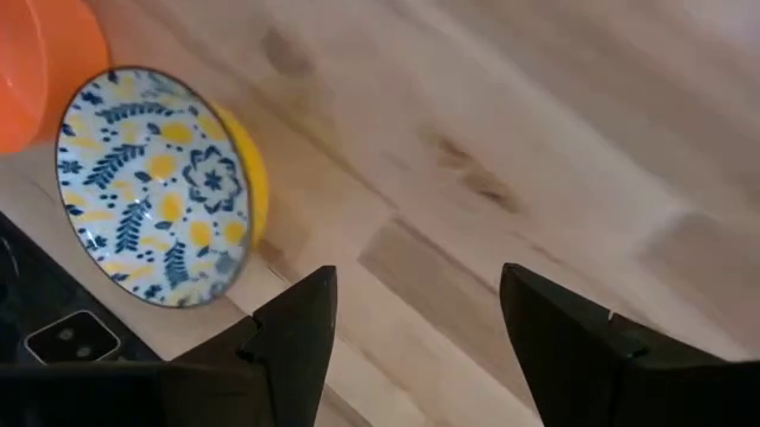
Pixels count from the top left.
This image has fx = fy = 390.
lateral correction for the top floral bowl @ (x=154, y=183): left
gripper line-up move for the orange bowl @ (x=54, y=51): 19 centimeters left, 7 centimeters up
depth to the top floral bowl @ (x=154, y=183): 23 centimeters
gripper approach offset of the orange bowl @ (x=54, y=51): 12 centimeters
